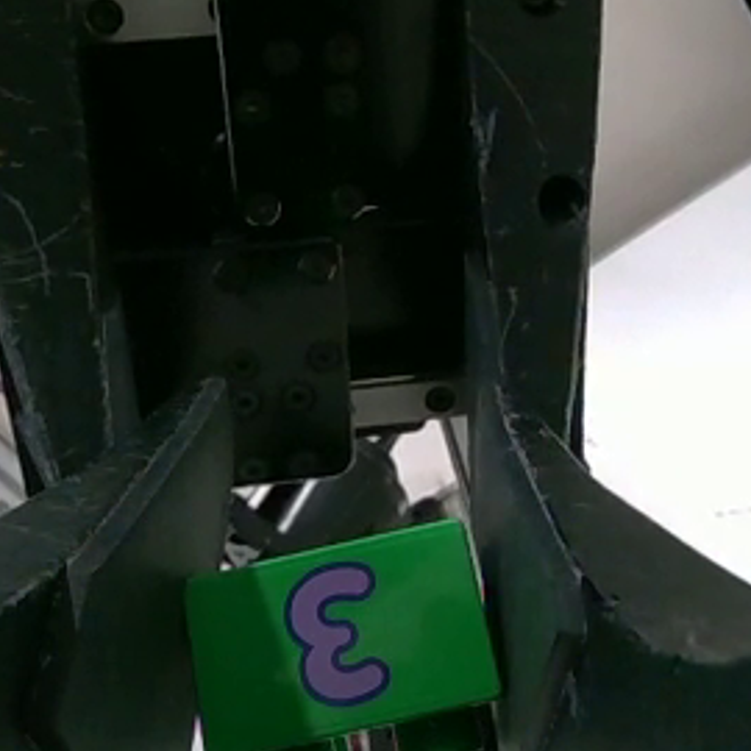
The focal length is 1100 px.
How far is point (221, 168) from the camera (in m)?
0.18
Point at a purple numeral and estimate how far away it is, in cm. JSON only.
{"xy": [349, 582], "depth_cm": 11.7}
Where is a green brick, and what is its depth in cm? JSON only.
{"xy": [273, 693], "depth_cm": 11.4}
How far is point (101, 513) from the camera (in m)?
0.10
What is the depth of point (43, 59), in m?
0.16
